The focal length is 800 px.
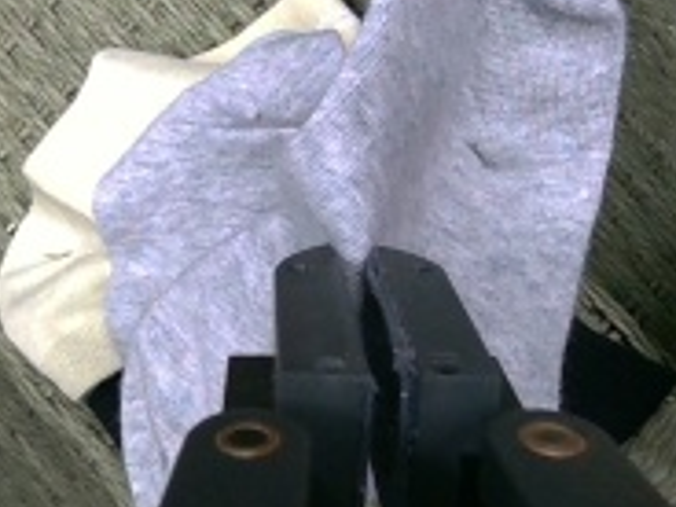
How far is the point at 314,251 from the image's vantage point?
0.125 m

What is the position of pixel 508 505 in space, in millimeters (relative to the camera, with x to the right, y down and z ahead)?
(14, 21, 68)

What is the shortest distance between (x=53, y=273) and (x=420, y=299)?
17.3cm

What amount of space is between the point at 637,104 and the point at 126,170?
15.1cm

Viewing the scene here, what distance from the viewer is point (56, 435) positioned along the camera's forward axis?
26.2 centimetres

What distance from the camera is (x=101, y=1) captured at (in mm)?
264

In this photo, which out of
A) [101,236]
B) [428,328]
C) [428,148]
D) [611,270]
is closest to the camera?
[428,328]

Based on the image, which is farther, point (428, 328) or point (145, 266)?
point (145, 266)

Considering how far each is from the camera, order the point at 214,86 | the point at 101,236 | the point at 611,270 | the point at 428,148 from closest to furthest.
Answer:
1. the point at 428,148
2. the point at 214,86
3. the point at 101,236
4. the point at 611,270

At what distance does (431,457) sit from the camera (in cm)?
8.0

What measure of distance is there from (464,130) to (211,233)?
78mm

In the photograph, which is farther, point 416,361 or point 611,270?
point 611,270

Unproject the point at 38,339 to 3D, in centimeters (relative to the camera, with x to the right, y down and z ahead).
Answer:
(-9.0, 2.6, 23.3)

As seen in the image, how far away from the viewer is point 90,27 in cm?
26.4

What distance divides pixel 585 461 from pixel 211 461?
0.033 m

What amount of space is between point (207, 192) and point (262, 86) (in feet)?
0.102

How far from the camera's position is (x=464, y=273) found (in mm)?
166

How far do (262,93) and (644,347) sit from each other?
14.6cm

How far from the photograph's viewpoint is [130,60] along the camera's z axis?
0.806ft

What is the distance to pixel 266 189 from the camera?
206mm

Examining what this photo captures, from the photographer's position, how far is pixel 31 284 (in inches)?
9.55

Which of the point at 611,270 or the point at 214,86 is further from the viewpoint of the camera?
the point at 611,270

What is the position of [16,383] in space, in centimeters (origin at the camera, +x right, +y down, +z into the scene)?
(-10.9, 4.4, 26.3)
